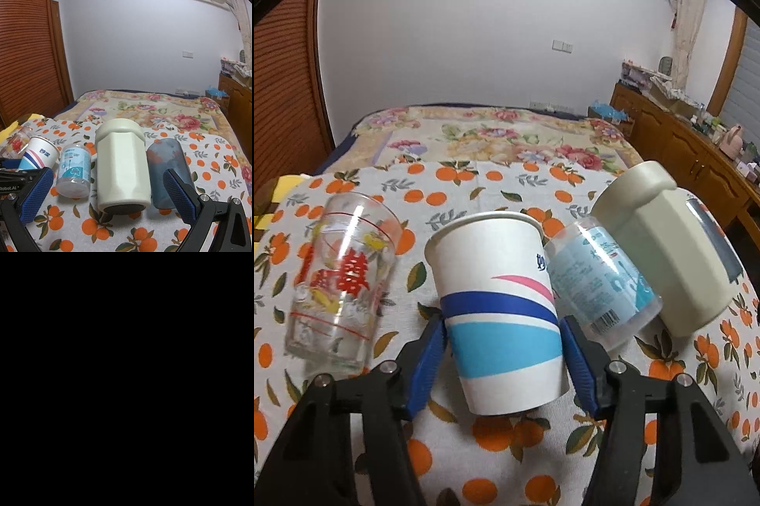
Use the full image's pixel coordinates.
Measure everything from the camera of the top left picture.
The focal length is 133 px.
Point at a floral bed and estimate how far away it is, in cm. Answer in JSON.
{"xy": [144, 106], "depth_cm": 104.6}
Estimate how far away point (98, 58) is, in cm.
190.1
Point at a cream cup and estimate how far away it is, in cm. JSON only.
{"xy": [122, 168], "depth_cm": 15.6}
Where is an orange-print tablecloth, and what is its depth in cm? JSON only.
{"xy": [111, 235], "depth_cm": 14.2}
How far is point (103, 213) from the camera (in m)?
0.17
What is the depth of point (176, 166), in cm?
16.2
